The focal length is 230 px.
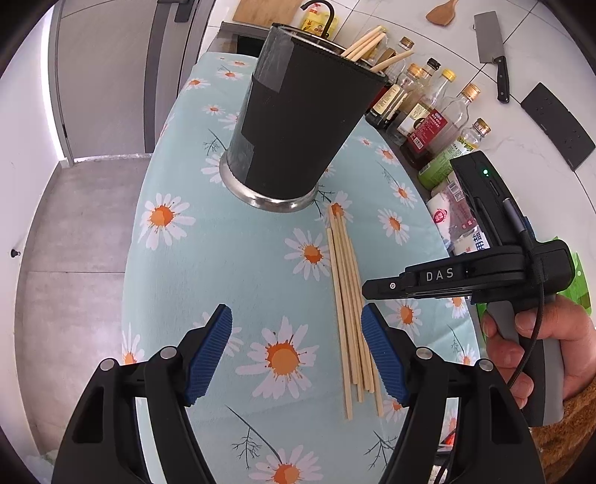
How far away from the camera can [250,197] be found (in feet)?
0.73

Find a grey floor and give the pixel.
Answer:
[74,242]

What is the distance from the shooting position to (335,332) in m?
0.20

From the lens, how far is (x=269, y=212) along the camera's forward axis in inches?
9.09

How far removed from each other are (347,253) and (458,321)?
22.0cm

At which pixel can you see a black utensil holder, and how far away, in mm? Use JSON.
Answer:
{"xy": [298, 123], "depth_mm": 156}

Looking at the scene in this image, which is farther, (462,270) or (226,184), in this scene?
(226,184)

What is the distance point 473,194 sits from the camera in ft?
0.41

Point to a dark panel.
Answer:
(557,127)

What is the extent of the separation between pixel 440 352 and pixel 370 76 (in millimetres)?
308

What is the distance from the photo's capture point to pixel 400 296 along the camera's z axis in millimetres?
183

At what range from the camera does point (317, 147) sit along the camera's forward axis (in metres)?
0.18

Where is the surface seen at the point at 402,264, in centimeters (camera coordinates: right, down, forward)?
(13.3, 1.9, 27.7)

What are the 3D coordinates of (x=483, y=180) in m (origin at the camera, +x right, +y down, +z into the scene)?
(0.131, -0.049, 0.120)

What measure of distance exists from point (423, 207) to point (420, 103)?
0.852 ft

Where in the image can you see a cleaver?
(491, 49)

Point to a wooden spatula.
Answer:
(443, 13)

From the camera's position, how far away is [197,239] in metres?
0.19

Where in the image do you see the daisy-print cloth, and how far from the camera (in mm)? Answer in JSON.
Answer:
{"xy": [230, 253], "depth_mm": 193}

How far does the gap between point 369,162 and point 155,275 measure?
0.36m

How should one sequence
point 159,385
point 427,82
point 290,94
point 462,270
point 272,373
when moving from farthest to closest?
point 427,82 → point 272,373 → point 290,94 → point 462,270 → point 159,385

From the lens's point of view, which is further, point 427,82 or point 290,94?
point 427,82

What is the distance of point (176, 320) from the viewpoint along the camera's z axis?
14.9cm
